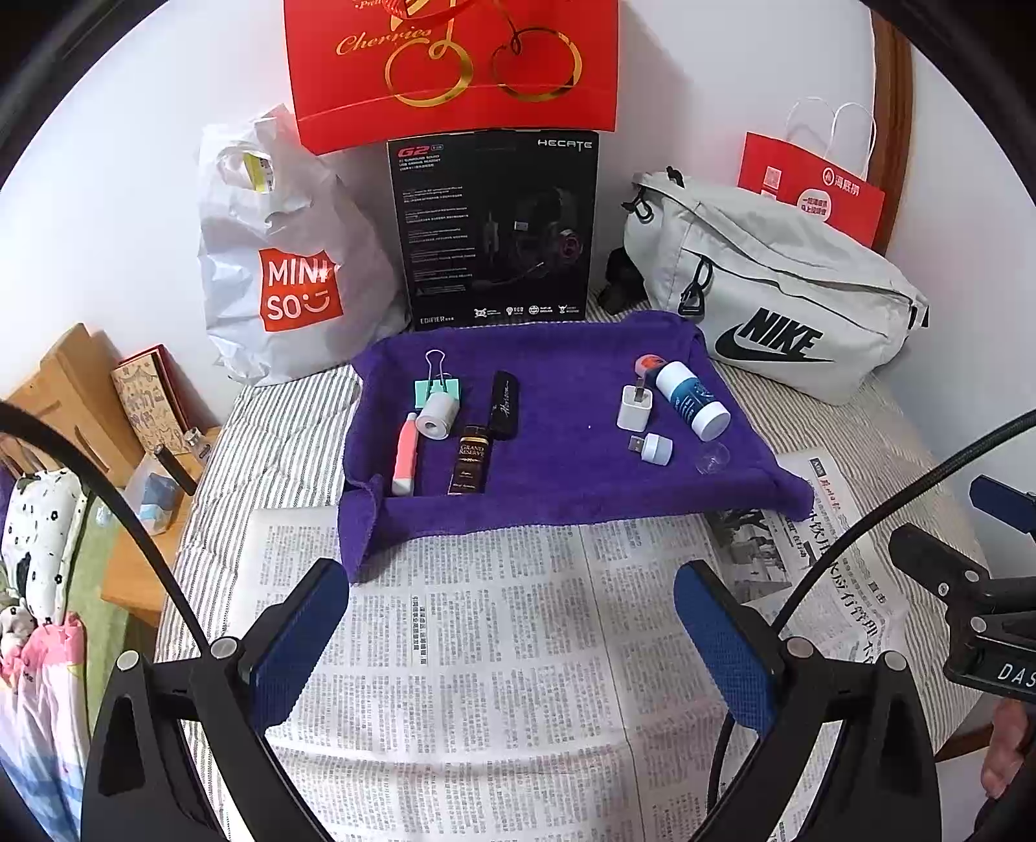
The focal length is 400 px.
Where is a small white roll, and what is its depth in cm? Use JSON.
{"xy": [437, 416], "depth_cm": 32.2}
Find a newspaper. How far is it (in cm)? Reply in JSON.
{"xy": [519, 685], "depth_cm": 21.1}
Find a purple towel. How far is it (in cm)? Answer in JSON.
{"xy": [566, 469], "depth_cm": 31.4}
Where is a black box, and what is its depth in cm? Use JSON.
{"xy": [494, 212], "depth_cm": 35.7}
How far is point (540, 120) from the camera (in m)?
0.277
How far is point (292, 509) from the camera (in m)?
0.294
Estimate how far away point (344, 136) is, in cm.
27.0
